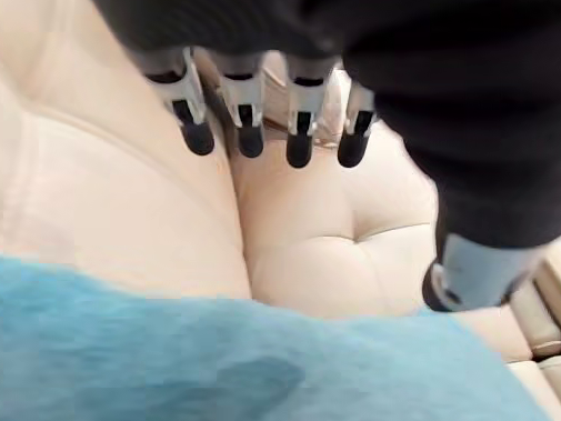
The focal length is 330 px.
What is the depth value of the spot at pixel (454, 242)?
roughly 73 mm

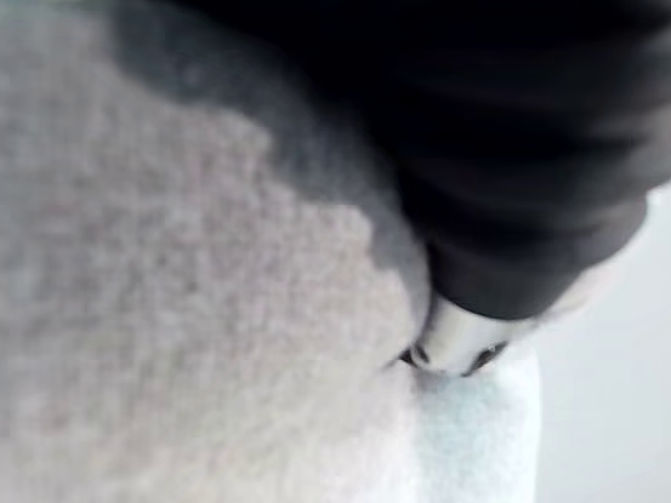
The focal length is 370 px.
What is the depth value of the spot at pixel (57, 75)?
roughly 41 mm

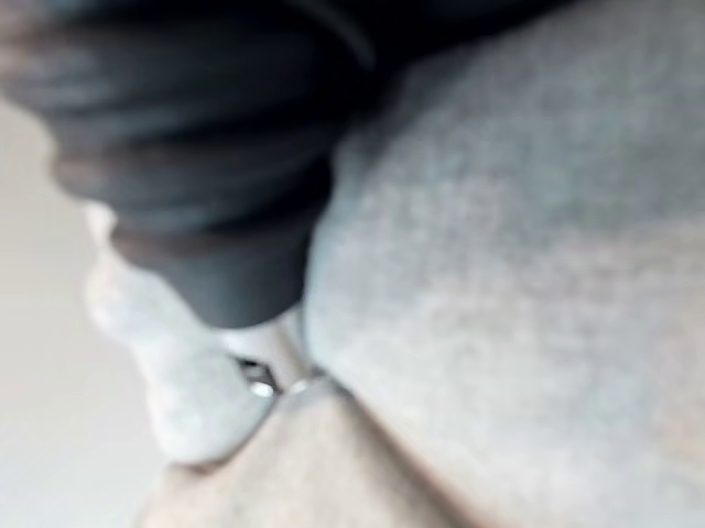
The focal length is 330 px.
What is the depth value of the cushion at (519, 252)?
roughly 54 mm

